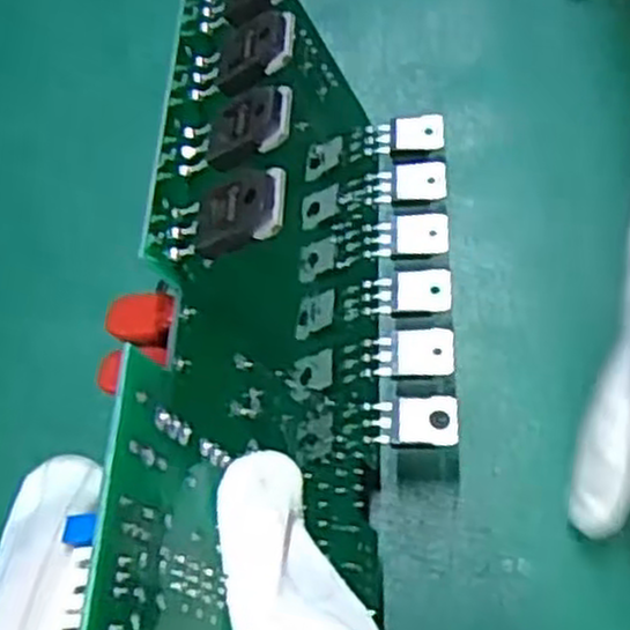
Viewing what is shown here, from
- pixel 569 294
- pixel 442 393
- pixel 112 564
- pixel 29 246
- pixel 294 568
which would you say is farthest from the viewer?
pixel 29 246

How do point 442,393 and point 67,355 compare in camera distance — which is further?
point 67,355

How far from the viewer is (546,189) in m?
0.326

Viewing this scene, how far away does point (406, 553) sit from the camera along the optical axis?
286mm

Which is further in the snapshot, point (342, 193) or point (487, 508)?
point (342, 193)

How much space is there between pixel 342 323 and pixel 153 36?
0.164m

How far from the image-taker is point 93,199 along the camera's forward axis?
13.77 inches

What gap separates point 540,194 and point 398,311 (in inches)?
3.05

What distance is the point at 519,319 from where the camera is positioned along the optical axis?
1.011 feet

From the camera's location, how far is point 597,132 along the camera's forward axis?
33.2cm

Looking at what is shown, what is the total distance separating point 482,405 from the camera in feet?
0.973

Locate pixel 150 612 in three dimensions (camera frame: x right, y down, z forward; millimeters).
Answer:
(-29, 52, 161)

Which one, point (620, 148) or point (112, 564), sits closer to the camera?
point (112, 564)

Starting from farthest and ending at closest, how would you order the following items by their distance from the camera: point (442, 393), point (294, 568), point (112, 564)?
point (442, 393)
point (294, 568)
point (112, 564)

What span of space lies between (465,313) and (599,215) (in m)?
0.061

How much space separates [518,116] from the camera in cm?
33.9

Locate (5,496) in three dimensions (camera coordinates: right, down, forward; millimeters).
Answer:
(-102, 60, 303)

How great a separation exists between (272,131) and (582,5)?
0.225 m

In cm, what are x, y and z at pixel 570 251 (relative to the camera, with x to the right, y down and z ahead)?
(9.1, -2.3, 31.5)

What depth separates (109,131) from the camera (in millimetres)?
364

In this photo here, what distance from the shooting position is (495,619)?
274 millimetres

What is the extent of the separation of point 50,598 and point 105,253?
0.197 meters

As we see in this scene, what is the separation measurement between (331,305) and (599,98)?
0.136 m
